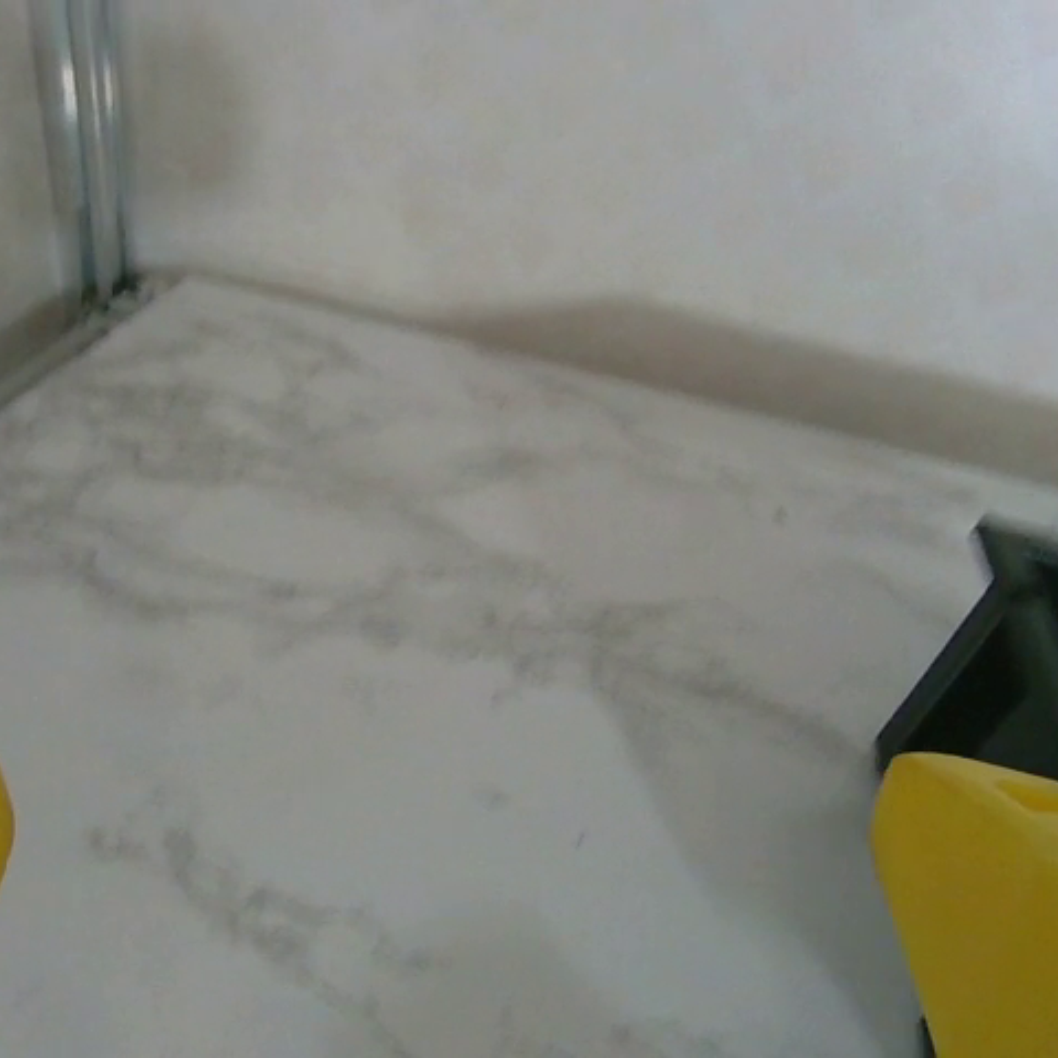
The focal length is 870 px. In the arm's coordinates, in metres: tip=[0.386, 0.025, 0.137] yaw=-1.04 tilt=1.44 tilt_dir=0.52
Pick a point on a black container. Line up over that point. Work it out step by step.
Black container: at (1032, 673)
Where the gripper would land: below the picture
Gap right in the picture ≈ 0.152 m
Gap up in the picture ≈ 0.089 m
Picture right, in the arm's axes = (cos(yaw), sin(yaw)) = (cos(-1.04), sin(-1.04)) = (0.506, -0.862)
Picture up, in the arm's axes = (-sin(yaw), cos(yaw)) = (0.862, 0.506)
Move = gap right × picture right + gap up × picture up = 0.152 × (0.506, -0.862) + 0.089 × (0.862, 0.506) = (0.154, -0.086) m
Goal = tip + move = (0.386, 0.025) + (0.154, -0.086) = (0.540, -0.061) m
Length of the move = √(0.154² + (-0.086)²) = 0.176 m
Lined up already (within 0.02 m)? 0.176 ≥ 0.02, so no
